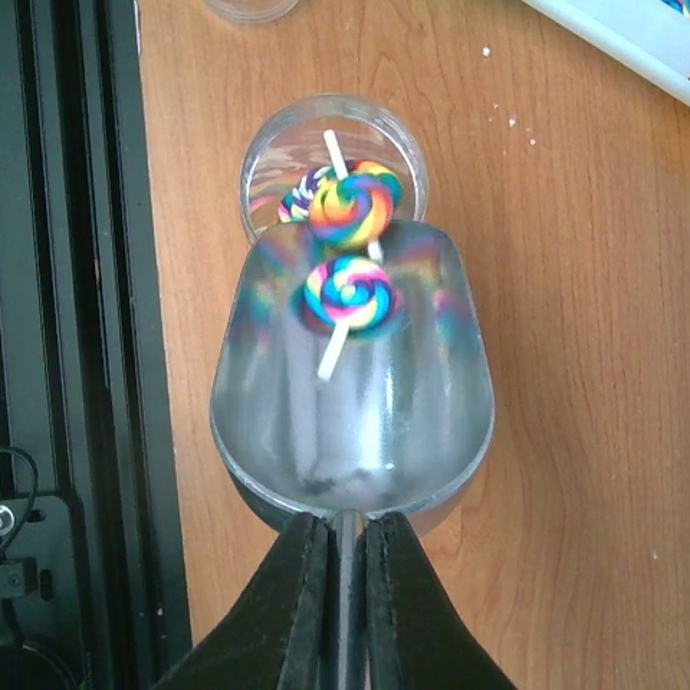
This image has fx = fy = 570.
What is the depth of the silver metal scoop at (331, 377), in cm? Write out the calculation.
Actual size ≈ 5.7 cm
Edge pixels: (216, 377), (489, 377)
Apparent size = 489 - 216 = 273 px
Distance from the camera = focal length * actual size / apparent size = 570 * 5.7 / 273 = 11.9 cm
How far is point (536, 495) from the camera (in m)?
0.302
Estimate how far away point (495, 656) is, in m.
0.300
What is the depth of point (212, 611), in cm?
29.3
